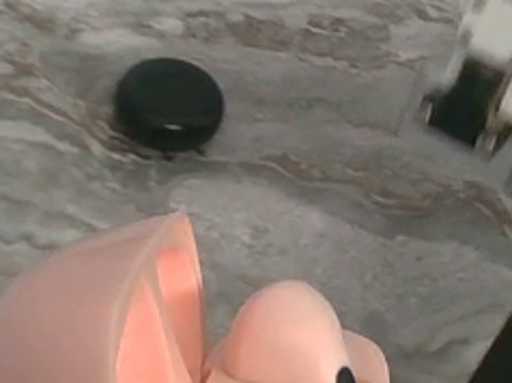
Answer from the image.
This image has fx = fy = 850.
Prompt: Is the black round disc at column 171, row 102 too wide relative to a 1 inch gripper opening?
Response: Yes

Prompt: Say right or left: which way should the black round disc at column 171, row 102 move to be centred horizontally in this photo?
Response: Right

